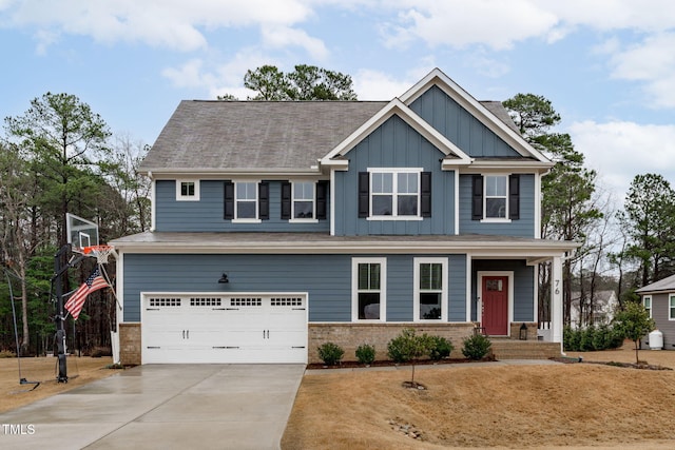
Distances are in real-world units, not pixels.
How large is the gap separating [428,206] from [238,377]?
7.99 metres

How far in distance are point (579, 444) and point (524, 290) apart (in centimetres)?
927

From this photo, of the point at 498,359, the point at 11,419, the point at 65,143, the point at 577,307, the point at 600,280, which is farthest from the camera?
the point at 577,307

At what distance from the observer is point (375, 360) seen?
1878 cm

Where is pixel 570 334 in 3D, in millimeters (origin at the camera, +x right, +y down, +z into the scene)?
(10368, 4890, 28375)

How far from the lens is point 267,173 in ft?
69.9

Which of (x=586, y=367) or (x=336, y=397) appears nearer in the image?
(x=336, y=397)

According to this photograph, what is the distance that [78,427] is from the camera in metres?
10.7

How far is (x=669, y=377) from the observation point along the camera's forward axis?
15766 mm

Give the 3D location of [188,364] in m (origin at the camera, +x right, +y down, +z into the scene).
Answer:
(-4.50, 4.20, 19.19)

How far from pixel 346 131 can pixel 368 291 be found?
7.32 metres

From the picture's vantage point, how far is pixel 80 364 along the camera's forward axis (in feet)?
71.7

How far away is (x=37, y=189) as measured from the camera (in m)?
36.5

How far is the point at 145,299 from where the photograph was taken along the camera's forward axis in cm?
1938

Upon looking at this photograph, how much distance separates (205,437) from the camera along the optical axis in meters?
9.88

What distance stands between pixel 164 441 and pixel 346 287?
32.9 ft

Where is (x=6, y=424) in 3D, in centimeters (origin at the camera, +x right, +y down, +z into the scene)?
(-574, 346, 1105)

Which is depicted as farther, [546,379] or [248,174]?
[248,174]

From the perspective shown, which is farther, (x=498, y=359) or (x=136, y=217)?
(x=136, y=217)

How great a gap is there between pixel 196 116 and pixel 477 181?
1132 cm

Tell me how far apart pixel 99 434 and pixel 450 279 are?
11.5 m

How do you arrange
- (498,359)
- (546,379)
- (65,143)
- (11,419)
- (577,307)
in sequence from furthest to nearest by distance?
(577,307) → (65,143) → (498,359) → (546,379) → (11,419)

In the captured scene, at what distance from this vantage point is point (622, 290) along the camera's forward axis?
56344 mm
